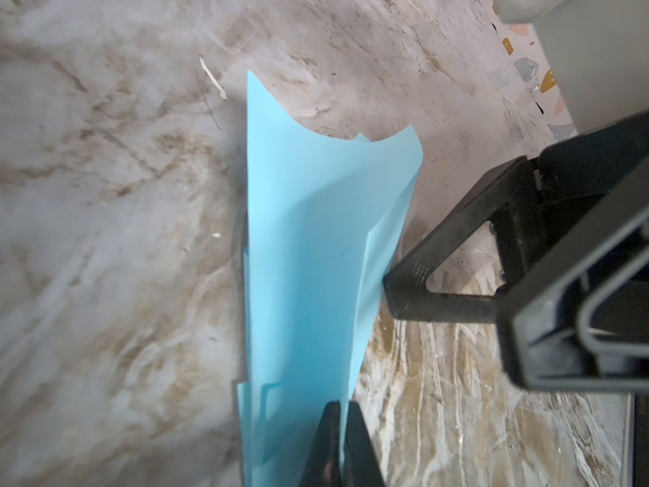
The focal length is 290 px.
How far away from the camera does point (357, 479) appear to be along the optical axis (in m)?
0.061

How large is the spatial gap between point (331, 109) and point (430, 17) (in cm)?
22.2

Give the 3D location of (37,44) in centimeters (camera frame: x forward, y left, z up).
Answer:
(9.5, 8.5, 5.6)

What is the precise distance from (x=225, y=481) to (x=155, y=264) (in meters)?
0.060

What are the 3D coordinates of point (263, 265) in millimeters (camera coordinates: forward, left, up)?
(104, 21, -8)

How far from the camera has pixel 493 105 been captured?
0.306 m

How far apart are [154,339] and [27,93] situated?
74mm

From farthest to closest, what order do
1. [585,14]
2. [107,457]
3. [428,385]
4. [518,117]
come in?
[518,117]
[428,385]
[585,14]
[107,457]

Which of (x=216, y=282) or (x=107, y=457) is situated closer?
(x=107, y=457)

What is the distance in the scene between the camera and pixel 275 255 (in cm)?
10.8

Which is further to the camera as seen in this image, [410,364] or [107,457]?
[410,364]

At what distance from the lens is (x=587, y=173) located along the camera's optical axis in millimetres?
94

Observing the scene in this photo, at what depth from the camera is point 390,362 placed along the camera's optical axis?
0.117m

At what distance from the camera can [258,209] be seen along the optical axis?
110 millimetres

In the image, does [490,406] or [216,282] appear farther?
[490,406]

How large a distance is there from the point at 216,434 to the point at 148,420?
0.017 meters

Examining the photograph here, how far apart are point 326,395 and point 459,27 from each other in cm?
40.3

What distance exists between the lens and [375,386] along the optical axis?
0.360 ft

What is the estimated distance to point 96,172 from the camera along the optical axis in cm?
9.0

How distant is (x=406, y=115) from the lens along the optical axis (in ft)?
0.645

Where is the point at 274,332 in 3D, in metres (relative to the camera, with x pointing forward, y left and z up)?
(0.098, 0.017, -0.029)

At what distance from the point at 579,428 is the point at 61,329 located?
0.275 metres

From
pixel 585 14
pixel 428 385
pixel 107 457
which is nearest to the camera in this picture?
pixel 107 457
